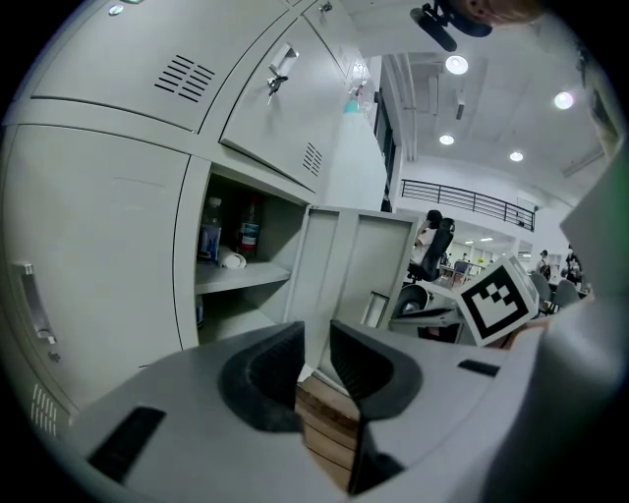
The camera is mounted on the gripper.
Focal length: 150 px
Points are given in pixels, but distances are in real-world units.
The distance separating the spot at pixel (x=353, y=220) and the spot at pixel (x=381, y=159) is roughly 0.534 metres.
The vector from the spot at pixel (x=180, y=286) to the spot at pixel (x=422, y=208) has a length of 6.328 metres.
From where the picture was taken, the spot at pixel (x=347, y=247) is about 0.327 metres away.
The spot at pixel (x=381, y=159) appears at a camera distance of 0.615 metres.
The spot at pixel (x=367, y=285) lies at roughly 0.314 metres from the camera.
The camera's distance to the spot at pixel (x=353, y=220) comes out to 0.318 metres.
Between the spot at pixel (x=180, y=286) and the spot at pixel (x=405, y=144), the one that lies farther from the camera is the spot at pixel (x=405, y=144).
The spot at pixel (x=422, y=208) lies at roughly 4.683 metres from the camera.
